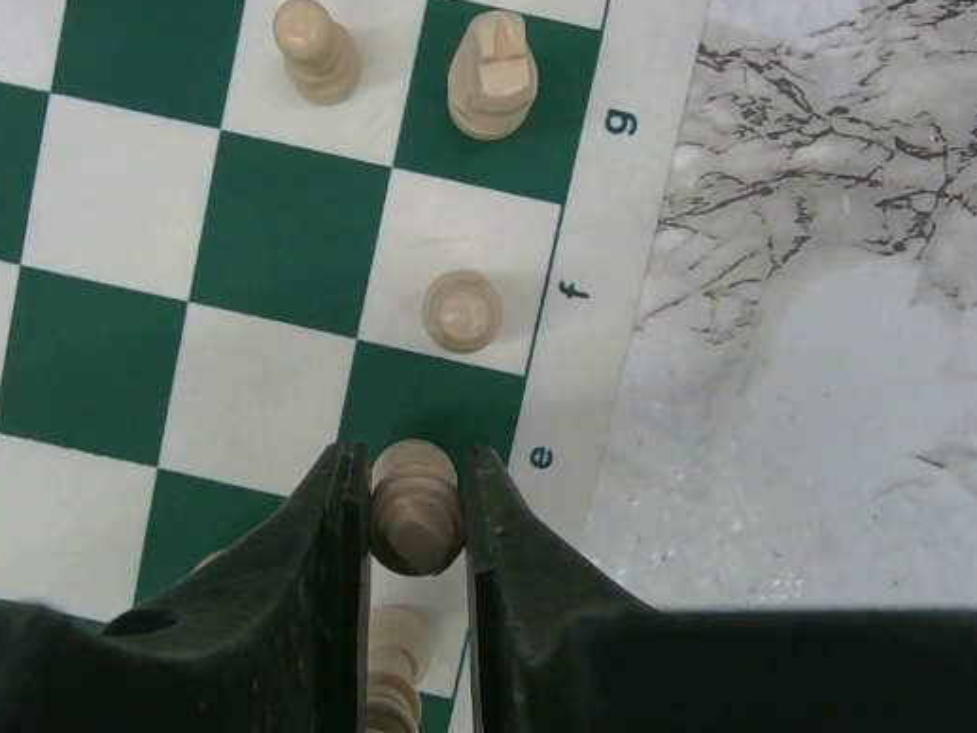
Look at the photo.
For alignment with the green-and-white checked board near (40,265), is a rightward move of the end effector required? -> no
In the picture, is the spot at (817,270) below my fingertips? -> No.
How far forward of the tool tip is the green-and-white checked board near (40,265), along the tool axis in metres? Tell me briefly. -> 0.046 m.
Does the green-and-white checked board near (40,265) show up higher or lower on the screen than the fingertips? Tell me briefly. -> In the image, the green-and-white checked board near (40,265) appears higher than the fingertips.
